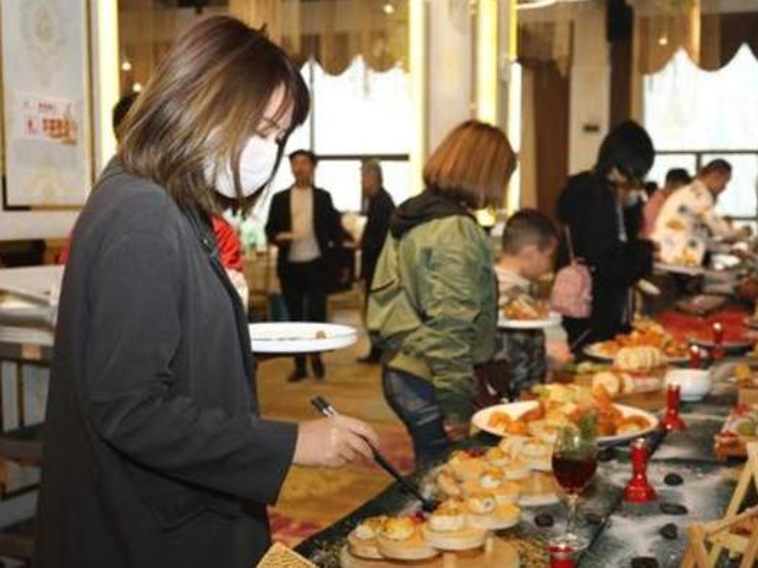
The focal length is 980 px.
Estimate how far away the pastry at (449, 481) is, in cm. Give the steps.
Endpoints: (439, 468), (458, 496)
Actual size ≈ 6.0 cm
Apparent size = √((458 - 439)² + (496 - 468)²) = 34 px
Distance = focal length · actual size / apparent size = 980 · 6.0 / 34 = 172.9 cm
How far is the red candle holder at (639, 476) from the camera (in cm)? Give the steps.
Endpoints: (640, 438), (640, 504)
Actual size ≈ 12.0 cm
Apparent size = 504 - 438 = 66 px
Distance = focal length · actual size / apparent size = 980 · 12.0 / 66 = 178.2 cm
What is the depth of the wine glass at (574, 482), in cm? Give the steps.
Endpoints: (579, 413), (579, 550)
Actual size ≈ 21.5 cm
Apparent size = 550 - 413 = 137 px
Distance = focal length · actual size / apparent size = 980 · 21.5 / 137 = 153.8 cm
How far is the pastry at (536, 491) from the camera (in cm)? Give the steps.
Endpoints: (518, 492), (560, 492)
Actual size ≈ 7.5 cm
Apparent size = 560 - 518 = 42 px
Distance = focal length · actual size / apparent size = 980 · 7.5 / 42 = 175.0 cm
